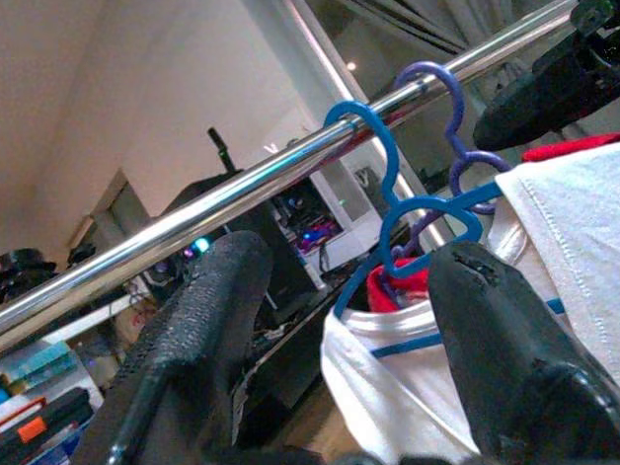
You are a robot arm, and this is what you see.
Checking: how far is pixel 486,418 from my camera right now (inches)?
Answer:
2.8 in
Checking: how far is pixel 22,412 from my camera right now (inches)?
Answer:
40.9 in
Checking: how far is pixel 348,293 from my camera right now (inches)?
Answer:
12.3 in
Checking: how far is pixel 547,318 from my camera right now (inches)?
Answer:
2.6 in
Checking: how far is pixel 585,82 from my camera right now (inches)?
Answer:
7.5 in
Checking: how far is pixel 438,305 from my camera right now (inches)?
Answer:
3.7 in
